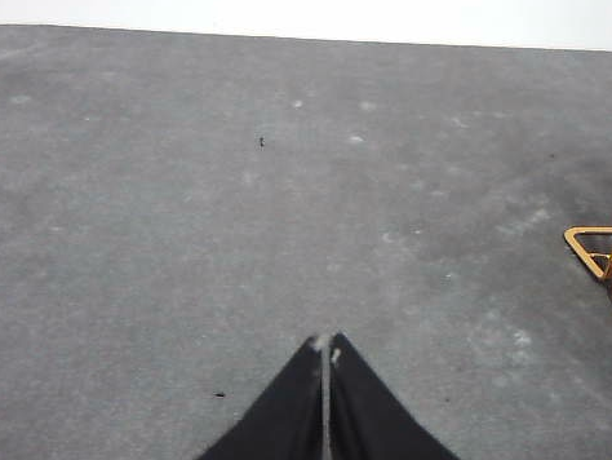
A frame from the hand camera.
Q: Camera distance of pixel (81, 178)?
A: 41 centimeters, roughly.
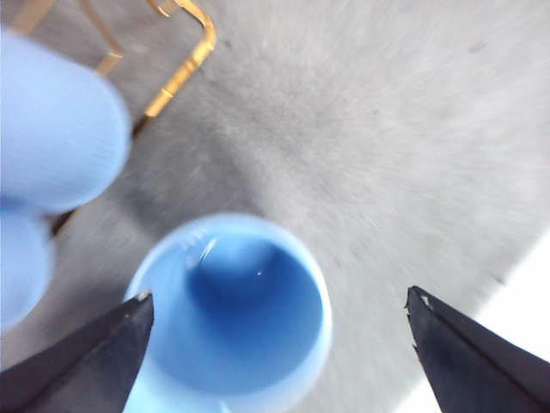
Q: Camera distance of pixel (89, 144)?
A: 19 centimeters, roughly.
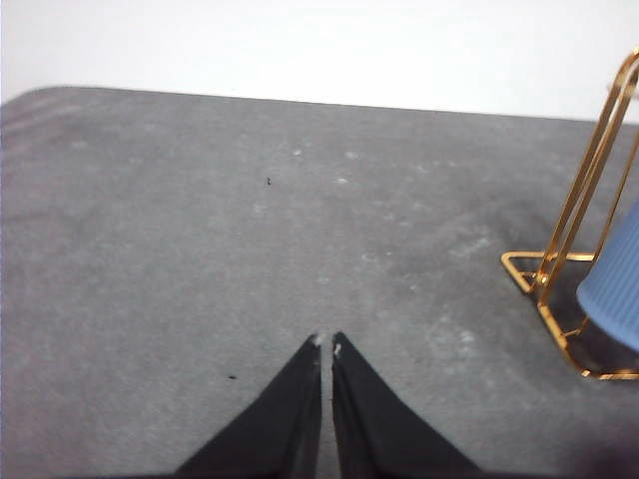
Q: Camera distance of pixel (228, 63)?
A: 67 centimeters, roughly.
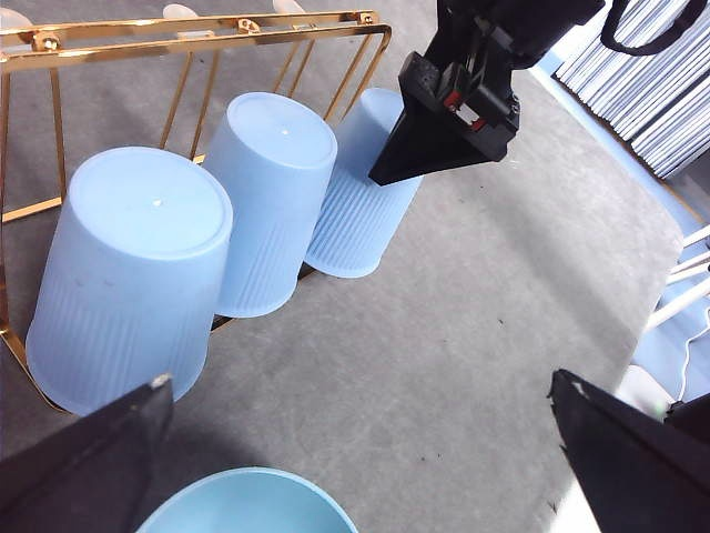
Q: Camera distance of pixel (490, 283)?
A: 51 centimeters, roughly.
